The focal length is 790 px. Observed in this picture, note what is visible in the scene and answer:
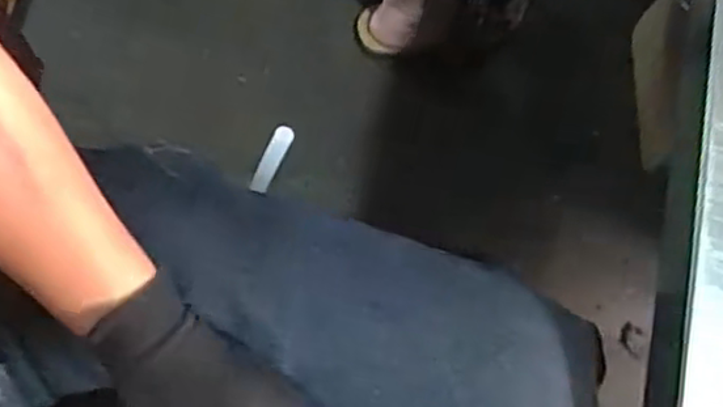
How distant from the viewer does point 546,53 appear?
45.23 inches

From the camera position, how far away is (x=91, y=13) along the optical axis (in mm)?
1269

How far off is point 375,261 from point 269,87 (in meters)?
0.846

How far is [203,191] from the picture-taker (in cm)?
46.2

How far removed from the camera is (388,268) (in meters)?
0.432

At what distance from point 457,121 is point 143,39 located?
528 millimetres

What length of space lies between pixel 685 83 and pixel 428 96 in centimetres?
33.7

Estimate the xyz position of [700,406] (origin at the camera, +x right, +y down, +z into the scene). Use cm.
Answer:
(15.7, 9.4, 39.8)

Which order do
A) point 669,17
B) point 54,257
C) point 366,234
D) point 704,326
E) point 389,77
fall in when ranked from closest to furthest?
point 54,257, point 704,326, point 366,234, point 669,17, point 389,77

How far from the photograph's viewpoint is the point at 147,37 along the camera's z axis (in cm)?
127.1

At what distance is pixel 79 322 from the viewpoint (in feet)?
1.080

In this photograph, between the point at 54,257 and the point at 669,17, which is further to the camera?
the point at 669,17

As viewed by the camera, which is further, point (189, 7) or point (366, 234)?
point (189, 7)

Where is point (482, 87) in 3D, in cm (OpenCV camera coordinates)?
(17.4, -17.0, 117.1)

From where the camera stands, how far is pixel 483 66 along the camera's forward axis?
1168 mm

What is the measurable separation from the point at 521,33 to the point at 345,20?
0.261 m

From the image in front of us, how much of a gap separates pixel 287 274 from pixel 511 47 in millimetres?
818

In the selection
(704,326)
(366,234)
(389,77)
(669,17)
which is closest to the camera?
(704,326)

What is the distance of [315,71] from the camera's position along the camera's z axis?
48.24 inches

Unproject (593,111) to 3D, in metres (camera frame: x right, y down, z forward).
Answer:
(0.315, -0.127, 1.125)

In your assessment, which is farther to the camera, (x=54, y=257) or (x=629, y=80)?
(x=629, y=80)

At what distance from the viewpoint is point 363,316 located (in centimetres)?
41.5

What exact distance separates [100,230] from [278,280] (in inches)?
4.56
